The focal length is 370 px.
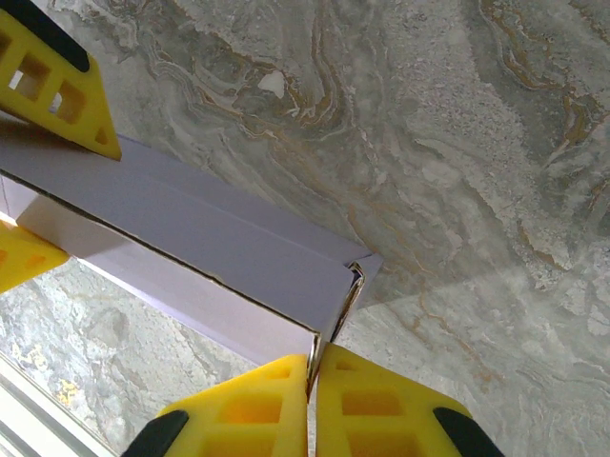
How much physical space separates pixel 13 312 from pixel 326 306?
0.33 metres

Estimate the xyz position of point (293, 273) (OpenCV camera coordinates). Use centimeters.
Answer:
(-0.3, 1.1, 9.3)

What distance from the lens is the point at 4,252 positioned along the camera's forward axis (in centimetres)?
11.0

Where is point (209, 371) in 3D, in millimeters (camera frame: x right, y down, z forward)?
(-68, 101, 261)

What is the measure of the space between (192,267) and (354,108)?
197 mm

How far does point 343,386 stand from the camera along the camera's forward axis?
0.07 m

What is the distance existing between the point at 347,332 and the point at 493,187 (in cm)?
13.1

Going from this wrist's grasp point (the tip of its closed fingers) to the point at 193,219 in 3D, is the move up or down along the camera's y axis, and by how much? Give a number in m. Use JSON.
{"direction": "up", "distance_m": 0.038}

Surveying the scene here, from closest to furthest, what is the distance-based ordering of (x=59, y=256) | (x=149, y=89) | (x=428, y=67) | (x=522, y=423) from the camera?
(x=59, y=256) → (x=522, y=423) → (x=428, y=67) → (x=149, y=89)

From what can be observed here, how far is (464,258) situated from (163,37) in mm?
278

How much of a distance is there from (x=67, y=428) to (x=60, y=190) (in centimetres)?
26.2

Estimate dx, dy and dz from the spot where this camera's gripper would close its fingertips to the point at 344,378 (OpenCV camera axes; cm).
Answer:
(0.7, -0.5, -1.8)

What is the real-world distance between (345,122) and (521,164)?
11.5 cm

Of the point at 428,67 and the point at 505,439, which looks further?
the point at 428,67

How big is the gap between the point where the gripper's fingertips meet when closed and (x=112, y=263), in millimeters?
67

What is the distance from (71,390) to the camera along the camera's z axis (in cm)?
28.3

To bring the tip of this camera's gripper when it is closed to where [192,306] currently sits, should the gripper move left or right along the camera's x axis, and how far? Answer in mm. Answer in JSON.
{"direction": "left", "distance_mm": 33}

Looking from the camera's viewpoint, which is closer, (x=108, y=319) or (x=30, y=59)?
(x=30, y=59)

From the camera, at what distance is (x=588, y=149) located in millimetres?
222

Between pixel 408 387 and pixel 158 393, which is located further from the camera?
pixel 158 393

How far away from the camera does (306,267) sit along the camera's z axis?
0.10m

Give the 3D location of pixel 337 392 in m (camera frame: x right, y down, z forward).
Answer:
(0.006, 0.031, 0.070)

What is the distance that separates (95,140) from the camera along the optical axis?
126mm

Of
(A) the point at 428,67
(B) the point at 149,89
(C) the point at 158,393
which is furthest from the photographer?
(B) the point at 149,89

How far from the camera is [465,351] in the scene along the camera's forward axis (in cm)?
22.7

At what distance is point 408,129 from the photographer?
246 mm

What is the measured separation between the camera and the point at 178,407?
2.58 inches
